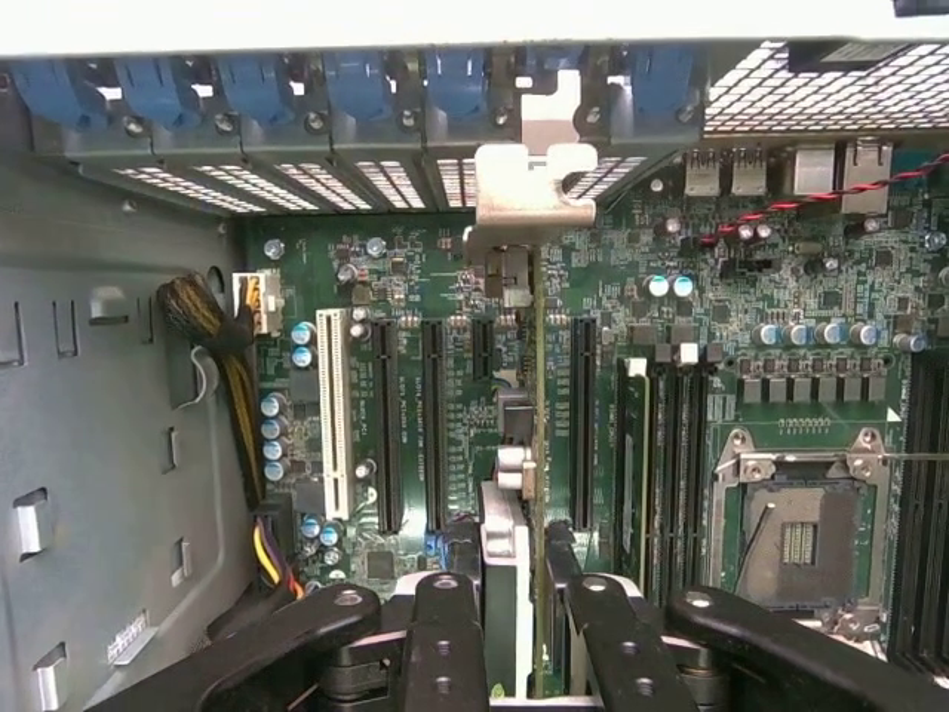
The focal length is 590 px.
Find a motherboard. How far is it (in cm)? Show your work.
Position in the image: (730, 377)
Endpoints: (260, 382), (912, 412)
Size in pixels = √((912 − 260)² + (412 − 382)²) = 653 px
Physical size ≈ 27.6 cm
Distance from the camera = focal length × physical size ÷ size in pixels = 590 × 27.6 ÷ 653 = 24.9 cm
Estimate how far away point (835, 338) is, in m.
0.233
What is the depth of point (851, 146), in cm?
20.5
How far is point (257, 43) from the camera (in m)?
0.087
